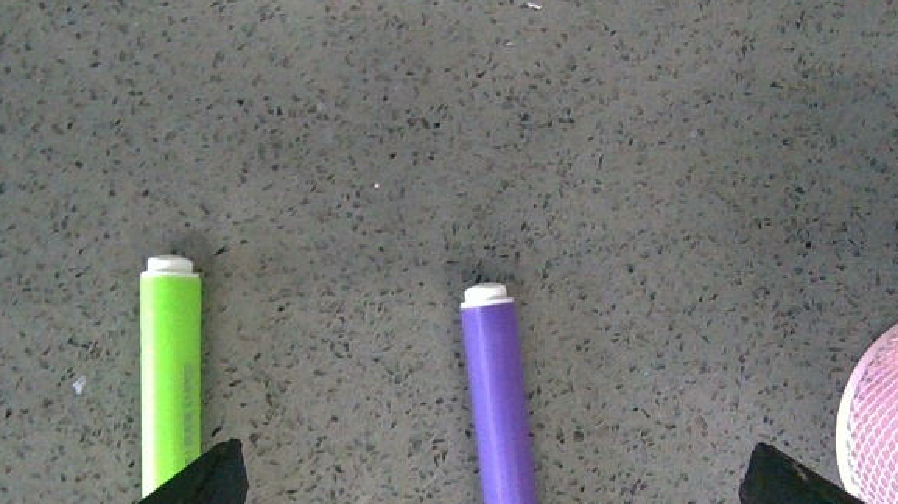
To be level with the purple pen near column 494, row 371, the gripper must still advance 6.8 centimetres.
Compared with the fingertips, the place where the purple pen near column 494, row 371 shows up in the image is higher.
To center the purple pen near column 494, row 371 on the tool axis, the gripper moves 0.8 centimetres right and 2.6 centimetres down.
